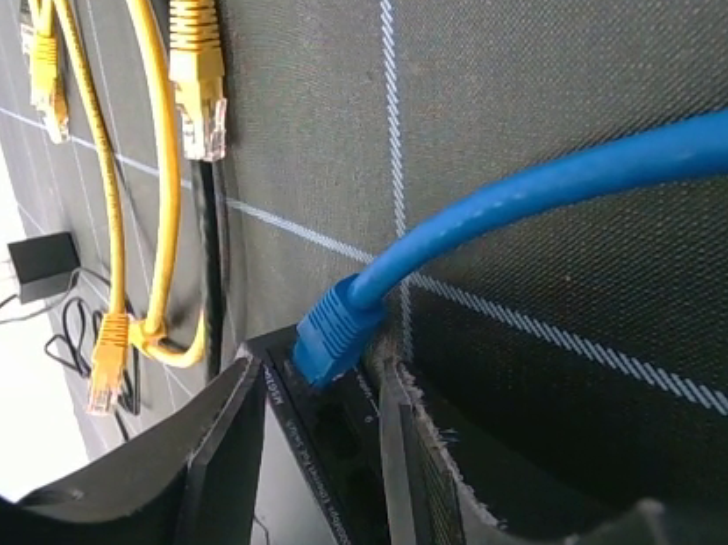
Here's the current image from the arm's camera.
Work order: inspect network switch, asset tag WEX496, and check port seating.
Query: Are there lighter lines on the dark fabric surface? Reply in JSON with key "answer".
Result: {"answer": "yes"}
Query: whats closer to the camera the blue plug near [335, 335] or the spot at [235, 156]
Result: The blue plug near [335, 335]
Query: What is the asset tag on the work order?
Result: Asset tag WEX496
Query: Camera-to-spot at [535, 51] range (cm)?
Result: 9.8cm
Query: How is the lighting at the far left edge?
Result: It is very bright and washed out to white.
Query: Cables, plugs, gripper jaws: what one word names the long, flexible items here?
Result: Cables
Query: I'm trying to tell which is farther from the camera, the spot at [688, 382] or the spot at [397, 174].
Result: The spot at [397, 174]
Query: Depth comparison between the spot at [349, 521] and the spot at [235, 202]: which is farther?
Result: The spot at [235, 202]
